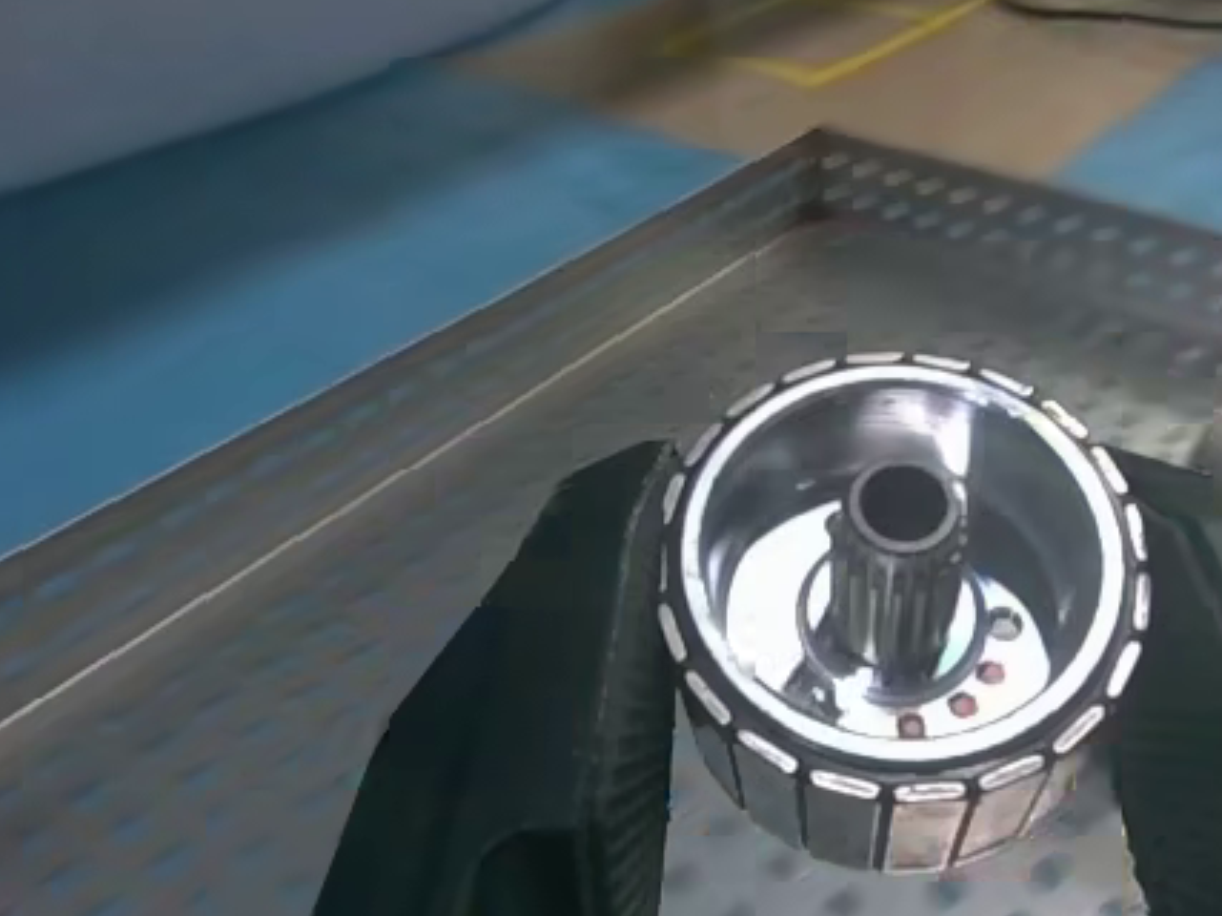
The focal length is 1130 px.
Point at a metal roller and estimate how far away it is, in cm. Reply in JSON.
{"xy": [905, 585], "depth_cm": 8.3}
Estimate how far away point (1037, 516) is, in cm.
9.0
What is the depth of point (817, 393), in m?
0.095
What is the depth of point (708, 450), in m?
0.093
